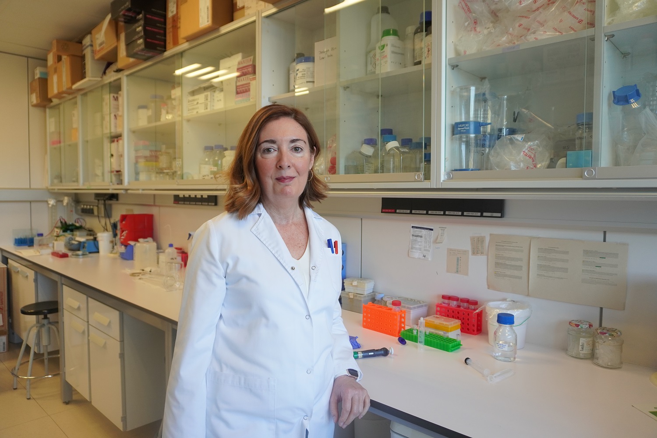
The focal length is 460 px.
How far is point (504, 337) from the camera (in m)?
1.46
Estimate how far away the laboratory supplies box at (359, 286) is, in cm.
210.2
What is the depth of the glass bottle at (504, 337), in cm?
149.8
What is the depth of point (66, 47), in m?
3.80
